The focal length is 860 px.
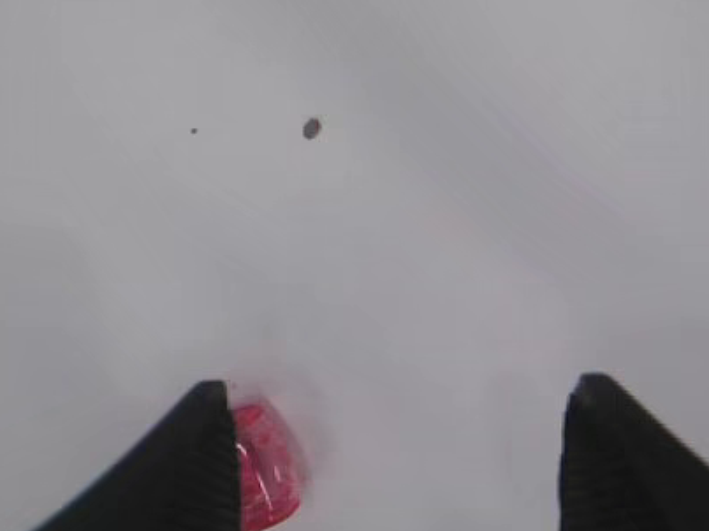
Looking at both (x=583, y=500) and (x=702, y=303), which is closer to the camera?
(x=583, y=500)

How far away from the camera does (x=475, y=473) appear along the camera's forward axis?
0.292 metres

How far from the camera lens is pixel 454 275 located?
282mm

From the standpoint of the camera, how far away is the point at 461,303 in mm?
283

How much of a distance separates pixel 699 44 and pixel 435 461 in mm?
161

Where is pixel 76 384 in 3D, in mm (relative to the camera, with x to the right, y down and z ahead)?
(-91, 39, 293)

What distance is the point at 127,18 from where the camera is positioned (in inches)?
10.80

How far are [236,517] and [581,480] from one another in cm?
4.6

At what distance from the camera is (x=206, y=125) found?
27.9 cm

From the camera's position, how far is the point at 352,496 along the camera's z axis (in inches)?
11.62

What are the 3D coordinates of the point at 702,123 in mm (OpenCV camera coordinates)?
(112, -45, 271)

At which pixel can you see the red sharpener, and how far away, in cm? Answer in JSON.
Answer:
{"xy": [264, 463], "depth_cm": 28.1}

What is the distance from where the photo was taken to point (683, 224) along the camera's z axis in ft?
0.905

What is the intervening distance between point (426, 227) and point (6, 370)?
0.145 metres

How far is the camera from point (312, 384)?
11.42 inches

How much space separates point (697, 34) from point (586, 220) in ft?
0.225

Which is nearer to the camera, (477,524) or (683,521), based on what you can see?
(683,521)

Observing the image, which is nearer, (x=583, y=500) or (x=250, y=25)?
(x=583, y=500)
